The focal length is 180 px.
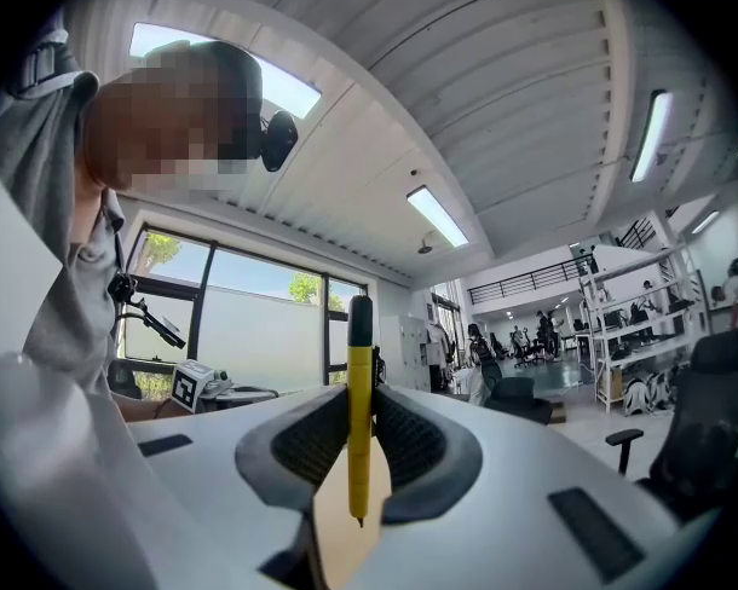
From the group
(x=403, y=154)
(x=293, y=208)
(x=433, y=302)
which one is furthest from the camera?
(x=433, y=302)

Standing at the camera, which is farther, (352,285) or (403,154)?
(352,285)

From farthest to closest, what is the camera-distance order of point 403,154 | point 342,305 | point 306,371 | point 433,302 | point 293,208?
point 433,302
point 342,305
point 306,371
point 293,208
point 403,154

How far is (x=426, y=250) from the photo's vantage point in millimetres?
2333

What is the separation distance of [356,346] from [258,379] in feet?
8.233

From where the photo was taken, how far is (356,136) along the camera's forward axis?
122.3cm

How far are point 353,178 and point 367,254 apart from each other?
158.3cm

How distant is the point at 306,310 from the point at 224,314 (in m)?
1.149

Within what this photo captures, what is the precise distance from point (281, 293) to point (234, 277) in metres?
0.674

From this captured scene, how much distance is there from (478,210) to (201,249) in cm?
357.5

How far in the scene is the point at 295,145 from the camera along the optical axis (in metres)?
1.227

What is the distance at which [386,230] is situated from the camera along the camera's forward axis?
251.1cm

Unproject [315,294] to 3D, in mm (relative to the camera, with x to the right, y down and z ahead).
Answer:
(-861, -9, 2851)

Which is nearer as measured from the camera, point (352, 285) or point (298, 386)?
point (298, 386)

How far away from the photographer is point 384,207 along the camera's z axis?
207.5 cm

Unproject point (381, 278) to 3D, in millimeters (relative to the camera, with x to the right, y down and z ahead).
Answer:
(252, -323, 3608)

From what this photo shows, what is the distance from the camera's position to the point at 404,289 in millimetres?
4184

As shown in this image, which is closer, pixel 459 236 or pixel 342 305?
pixel 459 236

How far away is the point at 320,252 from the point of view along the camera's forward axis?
2.576 metres

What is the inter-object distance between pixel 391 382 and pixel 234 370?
2271mm

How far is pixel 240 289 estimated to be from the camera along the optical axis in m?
2.037

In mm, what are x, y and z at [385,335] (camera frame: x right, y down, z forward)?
(281, 695, 3085)

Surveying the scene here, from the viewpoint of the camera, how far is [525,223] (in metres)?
2.254
